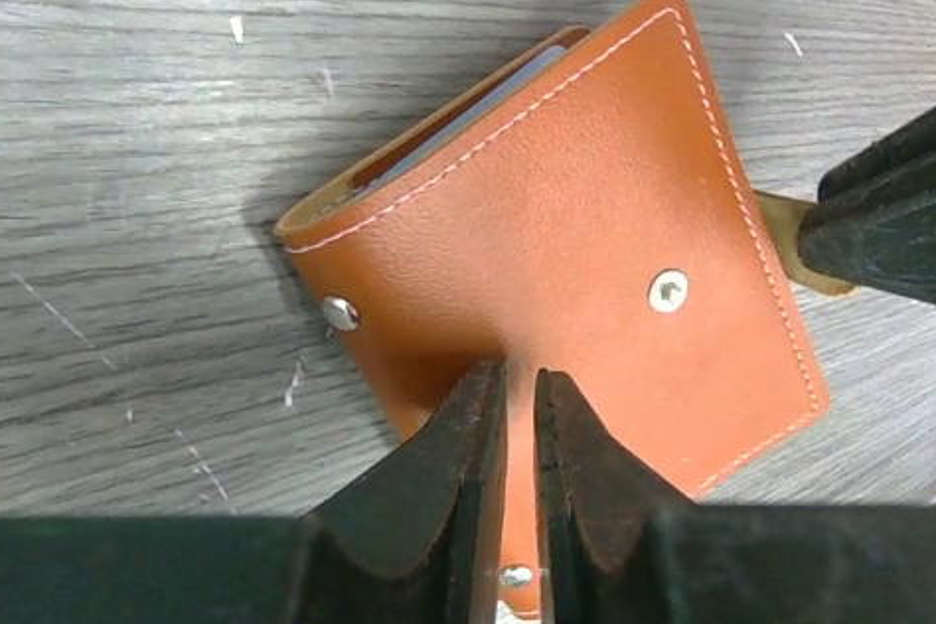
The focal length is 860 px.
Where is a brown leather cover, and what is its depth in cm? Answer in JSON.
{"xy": [490, 259], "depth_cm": 14.2}
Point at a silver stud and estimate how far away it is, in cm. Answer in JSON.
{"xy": [666, 295], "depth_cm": 16.5}
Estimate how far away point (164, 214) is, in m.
0.121
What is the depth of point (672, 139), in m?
0.154
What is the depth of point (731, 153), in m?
0.162
